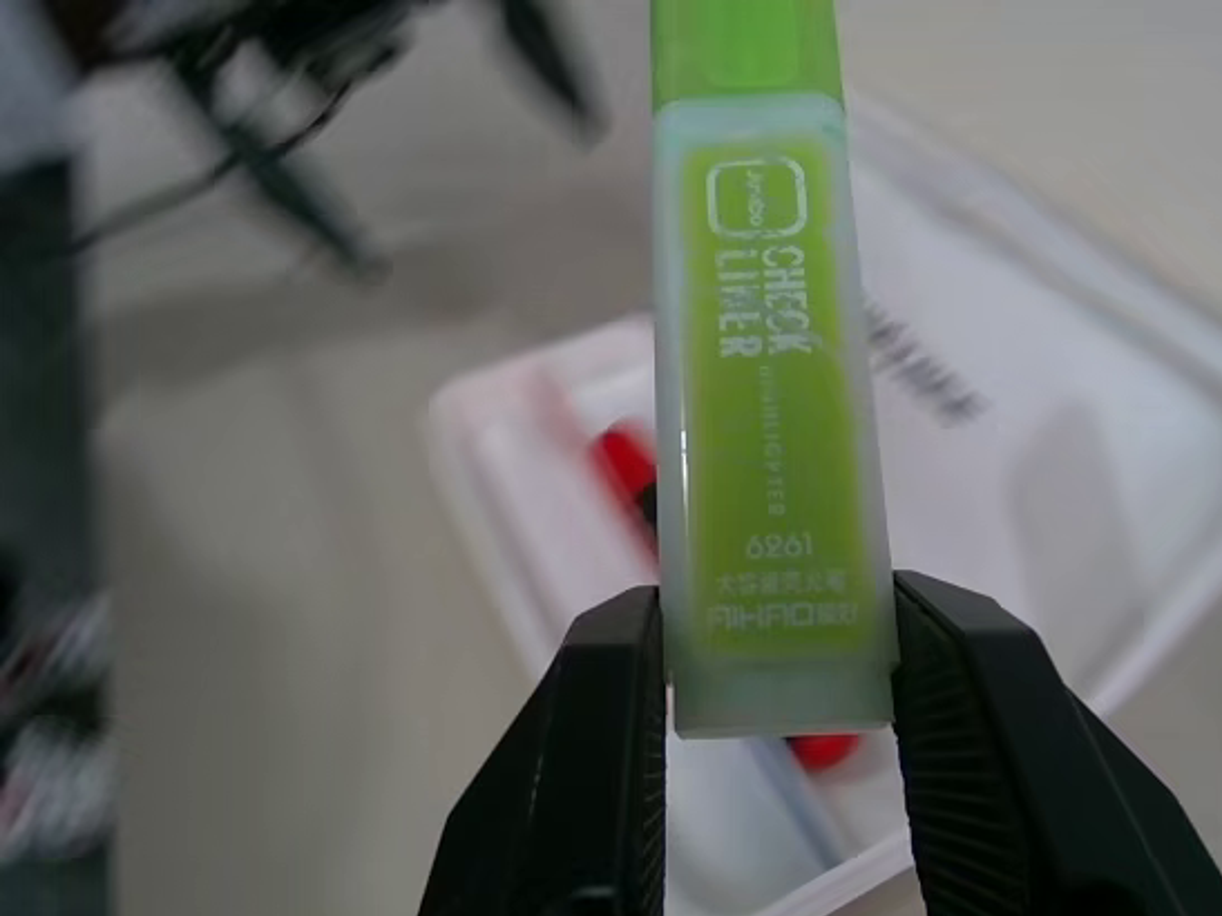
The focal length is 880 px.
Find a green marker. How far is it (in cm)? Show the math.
Pixel: (771, 336)
Endpoints: (658, 373), (864, 360)
Apparent size = sqrt((864 - 658)^2 + (373 - 360)^2) = 206 px
Real size: about 2.3 cm
Distance = focal length * real size / apparent size = 880 * 2.3 / 206 = 9.8 cm
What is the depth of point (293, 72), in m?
0.254
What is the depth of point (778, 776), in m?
0.210
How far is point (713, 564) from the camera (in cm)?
9.1
